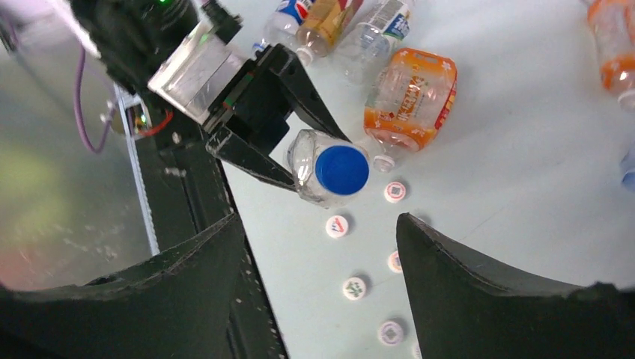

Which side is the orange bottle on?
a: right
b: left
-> a
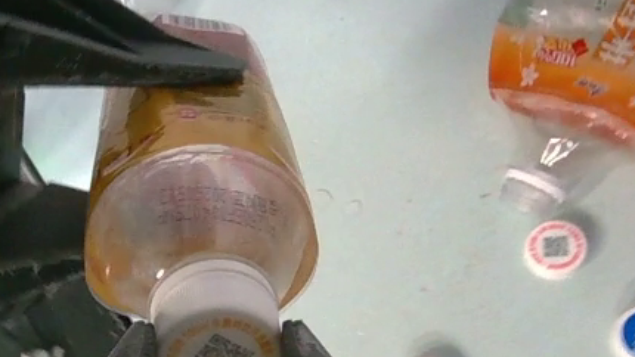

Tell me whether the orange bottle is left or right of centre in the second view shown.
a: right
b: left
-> b
